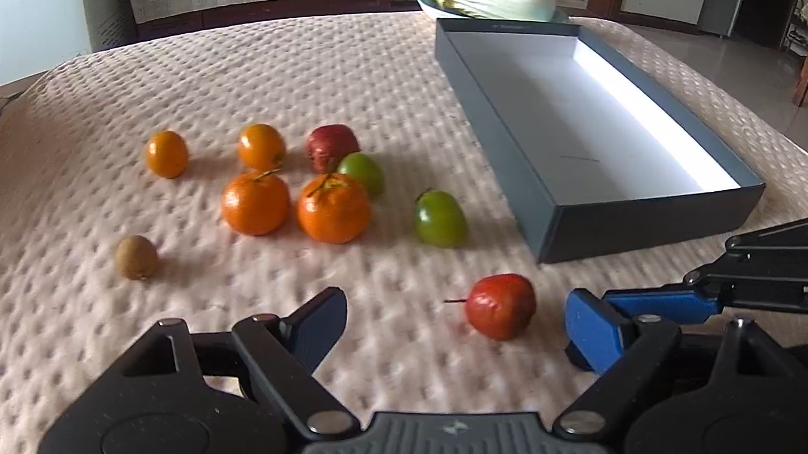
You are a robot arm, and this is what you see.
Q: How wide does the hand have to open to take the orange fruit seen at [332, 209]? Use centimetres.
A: 3.9 centimetres
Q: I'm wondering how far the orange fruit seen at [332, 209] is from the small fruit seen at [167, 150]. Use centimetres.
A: 14.1 centimetres
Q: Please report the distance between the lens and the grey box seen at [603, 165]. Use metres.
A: 0.307 metres
